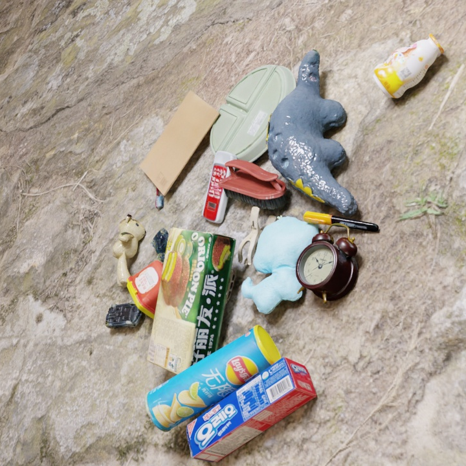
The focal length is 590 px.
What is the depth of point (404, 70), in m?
0.91
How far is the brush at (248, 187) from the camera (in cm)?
105.0
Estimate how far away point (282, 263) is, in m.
0.93
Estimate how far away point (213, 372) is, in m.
0.87
